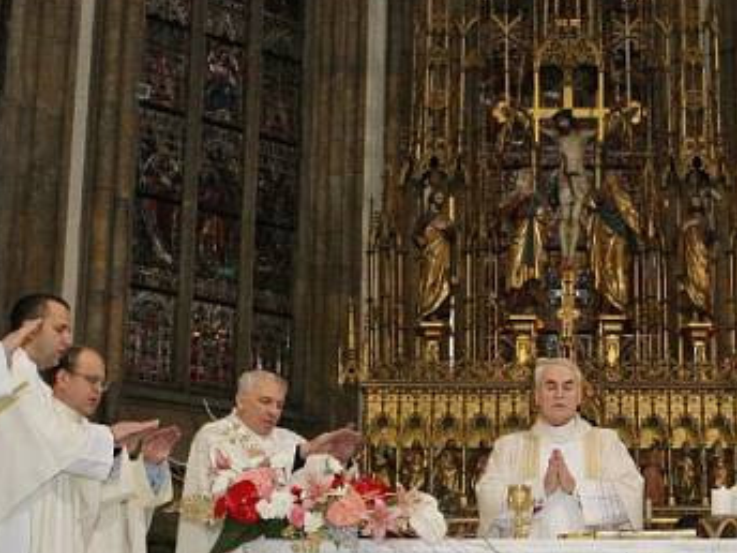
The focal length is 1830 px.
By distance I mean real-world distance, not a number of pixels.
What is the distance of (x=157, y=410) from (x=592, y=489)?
25.4 feet

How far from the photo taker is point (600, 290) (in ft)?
40.9

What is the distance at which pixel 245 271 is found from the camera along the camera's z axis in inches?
567

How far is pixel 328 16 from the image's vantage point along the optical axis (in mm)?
15100

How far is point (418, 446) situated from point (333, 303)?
2900mm

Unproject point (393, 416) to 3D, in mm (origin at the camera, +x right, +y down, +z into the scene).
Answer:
(160, 905, 11826)

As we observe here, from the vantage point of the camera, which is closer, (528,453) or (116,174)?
(528,453)

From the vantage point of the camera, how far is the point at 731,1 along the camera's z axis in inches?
583

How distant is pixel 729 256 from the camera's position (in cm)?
1235

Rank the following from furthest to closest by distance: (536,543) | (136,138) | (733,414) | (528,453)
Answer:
1. (136,138)
2. (733,414)
3. (528,453)
4. (536,543)

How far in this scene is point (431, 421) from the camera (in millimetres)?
11819

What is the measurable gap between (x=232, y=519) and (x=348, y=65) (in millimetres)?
9561

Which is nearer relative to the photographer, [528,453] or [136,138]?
[528,453]

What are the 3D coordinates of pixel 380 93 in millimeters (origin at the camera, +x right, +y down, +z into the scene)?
(100, -1490, 14982)

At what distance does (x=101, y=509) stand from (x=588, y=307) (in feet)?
21.1

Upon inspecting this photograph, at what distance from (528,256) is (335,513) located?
7.23m

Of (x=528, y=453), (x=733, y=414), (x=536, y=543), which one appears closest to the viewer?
(x=536, y=543)

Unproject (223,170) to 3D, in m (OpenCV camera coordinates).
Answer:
(-1.13, -0.83, 14.59)

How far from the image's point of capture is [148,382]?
13611mm

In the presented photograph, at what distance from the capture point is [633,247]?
41.4 ft

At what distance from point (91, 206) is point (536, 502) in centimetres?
758

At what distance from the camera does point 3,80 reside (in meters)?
12.3

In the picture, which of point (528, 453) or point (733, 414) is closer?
point (528, 453)
